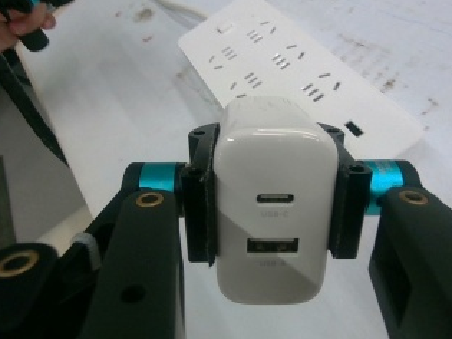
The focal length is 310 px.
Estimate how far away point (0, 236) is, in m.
1.36
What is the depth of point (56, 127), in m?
0.35
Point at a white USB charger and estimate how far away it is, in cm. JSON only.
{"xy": [273, 206], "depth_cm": 8.6}
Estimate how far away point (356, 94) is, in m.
0.20
